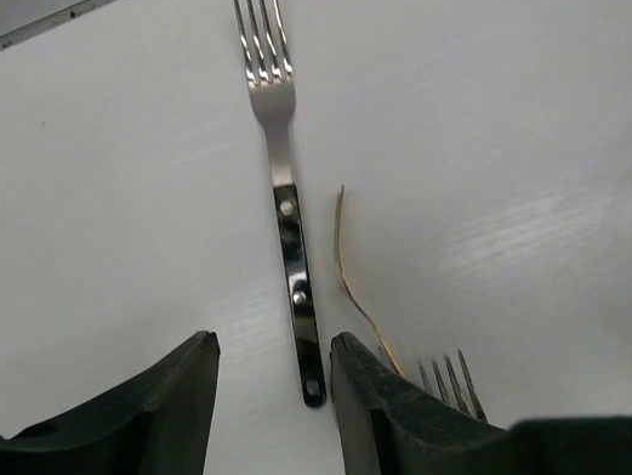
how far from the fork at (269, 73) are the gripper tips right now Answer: 6.3 inches
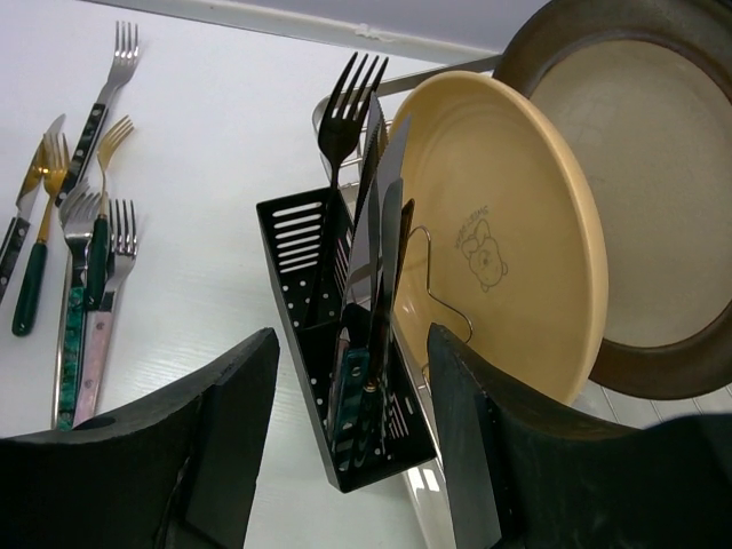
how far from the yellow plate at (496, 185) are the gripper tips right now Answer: 5.5 inches
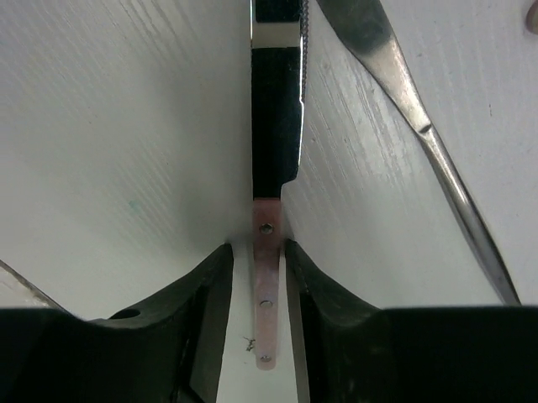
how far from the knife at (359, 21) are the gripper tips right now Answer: 3.7 inches
